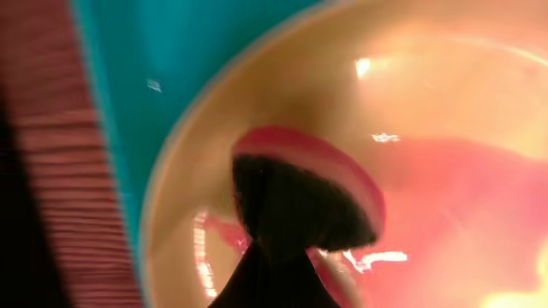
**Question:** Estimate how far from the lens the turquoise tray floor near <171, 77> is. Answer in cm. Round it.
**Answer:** 10

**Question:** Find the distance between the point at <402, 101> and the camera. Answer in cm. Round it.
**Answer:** 9

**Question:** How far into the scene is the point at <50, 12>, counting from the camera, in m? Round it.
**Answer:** 0.11

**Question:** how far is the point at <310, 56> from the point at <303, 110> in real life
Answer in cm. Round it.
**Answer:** 2

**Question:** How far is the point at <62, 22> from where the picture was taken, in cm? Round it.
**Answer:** 11

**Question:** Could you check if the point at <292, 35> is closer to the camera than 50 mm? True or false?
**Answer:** False

